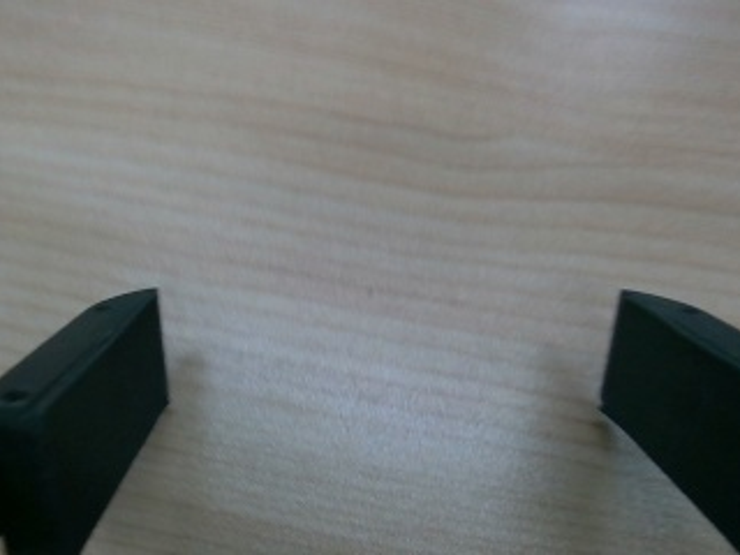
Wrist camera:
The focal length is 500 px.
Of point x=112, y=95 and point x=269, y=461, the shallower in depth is point x=269, y=461.
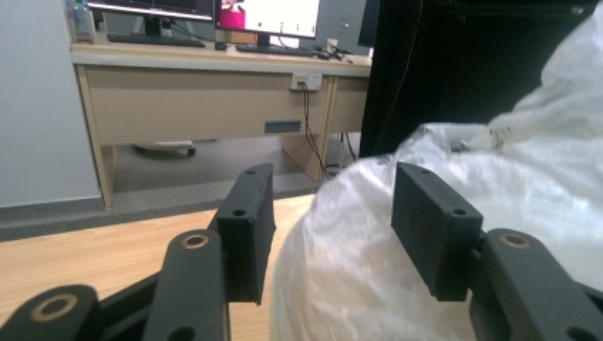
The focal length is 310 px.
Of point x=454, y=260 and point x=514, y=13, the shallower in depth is point x=454, y=260.
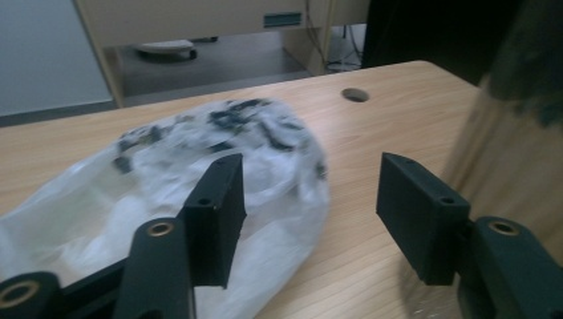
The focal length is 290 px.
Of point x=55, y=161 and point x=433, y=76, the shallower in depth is point x=55, y=161.
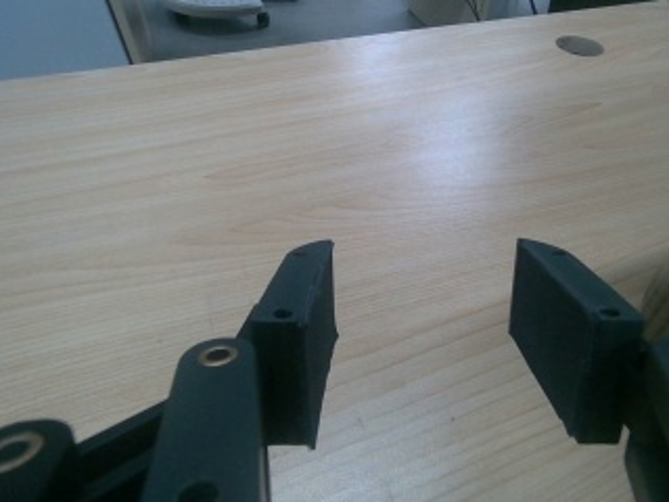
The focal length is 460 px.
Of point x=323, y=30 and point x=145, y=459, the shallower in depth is point x=145, y=459.
